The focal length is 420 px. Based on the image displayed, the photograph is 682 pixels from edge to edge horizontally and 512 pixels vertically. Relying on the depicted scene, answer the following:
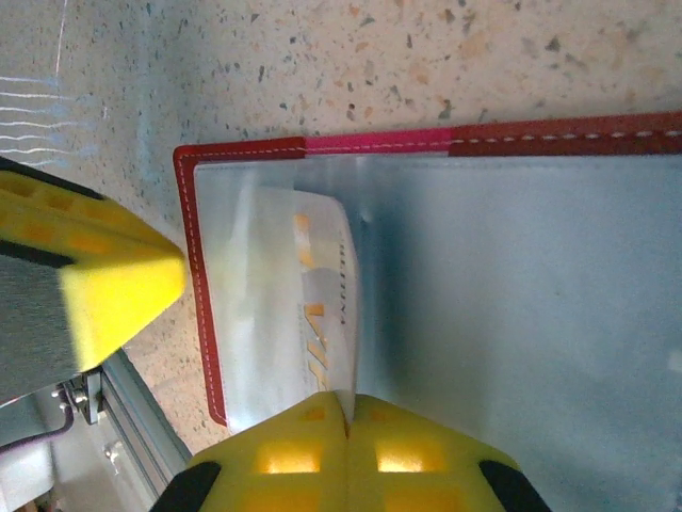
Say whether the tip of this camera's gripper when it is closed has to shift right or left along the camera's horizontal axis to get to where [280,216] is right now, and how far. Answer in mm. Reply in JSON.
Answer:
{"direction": "left", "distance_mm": 18}

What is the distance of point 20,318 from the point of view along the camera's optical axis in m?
0.10

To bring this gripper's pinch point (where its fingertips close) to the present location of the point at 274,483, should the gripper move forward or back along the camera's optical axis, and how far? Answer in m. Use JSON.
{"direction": "back", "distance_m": 0.035}

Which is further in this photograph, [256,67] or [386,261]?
[256,67]

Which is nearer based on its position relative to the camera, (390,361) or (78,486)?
(390,361)

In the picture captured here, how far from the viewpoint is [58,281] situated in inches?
4.00

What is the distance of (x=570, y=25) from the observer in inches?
2.43

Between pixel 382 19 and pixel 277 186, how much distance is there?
4.9cm

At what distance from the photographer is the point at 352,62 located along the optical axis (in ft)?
0.30

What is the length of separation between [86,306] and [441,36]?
105 millimetres

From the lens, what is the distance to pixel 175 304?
0.19 metres

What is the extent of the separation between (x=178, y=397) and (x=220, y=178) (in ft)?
0.42

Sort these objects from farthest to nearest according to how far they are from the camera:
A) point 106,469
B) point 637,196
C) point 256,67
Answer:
point 106,469 > point 256,67 > point 637,196

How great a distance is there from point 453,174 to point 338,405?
0.166 feet

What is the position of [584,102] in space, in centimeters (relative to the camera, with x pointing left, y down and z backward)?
(-3.7, -2.4, -6.3)

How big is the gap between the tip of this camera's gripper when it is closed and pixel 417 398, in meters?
0.02

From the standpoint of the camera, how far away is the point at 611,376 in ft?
0.22

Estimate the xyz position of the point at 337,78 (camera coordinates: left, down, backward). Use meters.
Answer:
(0.001, -0.042, -0.095)

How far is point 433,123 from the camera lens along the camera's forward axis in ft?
0.27

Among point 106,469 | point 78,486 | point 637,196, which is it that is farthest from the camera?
point 78,486

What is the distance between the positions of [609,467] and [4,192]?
0.16 m

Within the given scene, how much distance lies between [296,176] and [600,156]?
69mm

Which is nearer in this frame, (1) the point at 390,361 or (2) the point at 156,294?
(1) the point at 390,361

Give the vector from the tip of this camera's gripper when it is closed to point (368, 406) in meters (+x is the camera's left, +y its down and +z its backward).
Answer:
(-0.004, -0.006, 0.011)

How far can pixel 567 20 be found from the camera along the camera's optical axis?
6.2 cm

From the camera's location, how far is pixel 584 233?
0.216ft

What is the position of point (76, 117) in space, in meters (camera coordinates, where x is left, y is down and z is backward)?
(0.151, -0.081, -0.235)
